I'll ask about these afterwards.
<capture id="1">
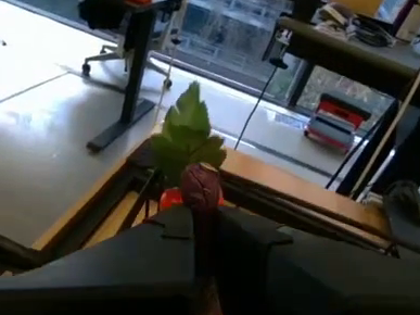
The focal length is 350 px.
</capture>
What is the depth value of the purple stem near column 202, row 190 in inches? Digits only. 4.1
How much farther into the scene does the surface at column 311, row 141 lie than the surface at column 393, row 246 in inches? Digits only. 85.3
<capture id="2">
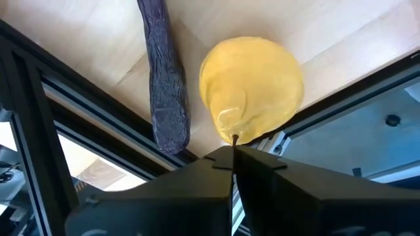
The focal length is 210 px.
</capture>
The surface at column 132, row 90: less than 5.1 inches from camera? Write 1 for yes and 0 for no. 0
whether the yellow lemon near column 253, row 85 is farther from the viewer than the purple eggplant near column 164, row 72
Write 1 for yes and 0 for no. 0
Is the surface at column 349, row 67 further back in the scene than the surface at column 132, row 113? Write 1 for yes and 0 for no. 0
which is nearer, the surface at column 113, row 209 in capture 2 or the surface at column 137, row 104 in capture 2 surface at column 113, row 209 in capture 2
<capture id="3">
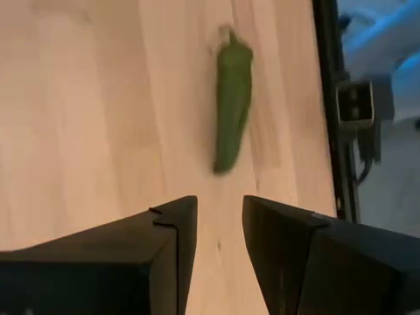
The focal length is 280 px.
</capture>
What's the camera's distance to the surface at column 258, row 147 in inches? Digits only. 12.4
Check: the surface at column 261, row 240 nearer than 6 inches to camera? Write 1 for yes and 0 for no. 1
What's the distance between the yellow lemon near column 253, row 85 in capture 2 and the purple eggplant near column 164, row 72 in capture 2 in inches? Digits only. 3.0
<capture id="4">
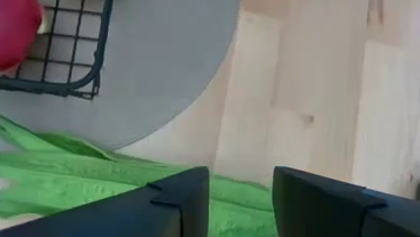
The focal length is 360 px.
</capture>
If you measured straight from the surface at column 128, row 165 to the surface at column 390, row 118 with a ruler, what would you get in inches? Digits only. 11.0
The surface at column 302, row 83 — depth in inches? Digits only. 15.4
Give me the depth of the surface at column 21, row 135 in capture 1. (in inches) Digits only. 65.8
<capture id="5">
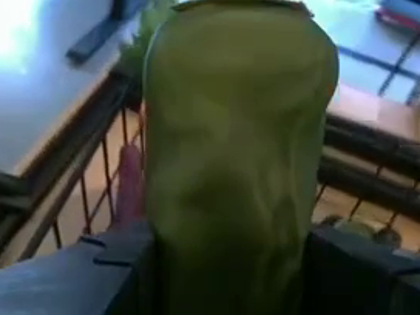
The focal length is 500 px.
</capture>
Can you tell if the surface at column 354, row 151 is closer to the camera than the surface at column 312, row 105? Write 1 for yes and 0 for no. 0
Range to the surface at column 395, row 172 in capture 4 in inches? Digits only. 15.0
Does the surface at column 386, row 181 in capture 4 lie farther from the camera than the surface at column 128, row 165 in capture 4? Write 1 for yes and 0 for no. 1
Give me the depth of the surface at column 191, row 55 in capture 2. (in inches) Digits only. 7.4
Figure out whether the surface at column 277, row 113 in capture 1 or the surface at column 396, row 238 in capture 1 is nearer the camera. surface at column 396, row 238 in capture 1
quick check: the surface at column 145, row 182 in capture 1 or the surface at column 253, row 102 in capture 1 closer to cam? surface at column 145, row 182 in capture 1
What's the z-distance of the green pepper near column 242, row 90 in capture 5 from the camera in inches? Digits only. 3.5
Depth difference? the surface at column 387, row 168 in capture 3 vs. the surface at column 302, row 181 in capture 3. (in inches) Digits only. 35.4
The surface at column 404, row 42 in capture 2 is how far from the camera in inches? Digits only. 6.5
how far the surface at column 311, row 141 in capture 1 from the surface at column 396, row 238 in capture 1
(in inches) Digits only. 87.6
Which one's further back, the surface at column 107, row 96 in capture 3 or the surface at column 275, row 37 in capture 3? surface at column 275, row 37 in capture 3
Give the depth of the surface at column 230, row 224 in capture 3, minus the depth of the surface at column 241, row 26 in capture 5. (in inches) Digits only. 8.4
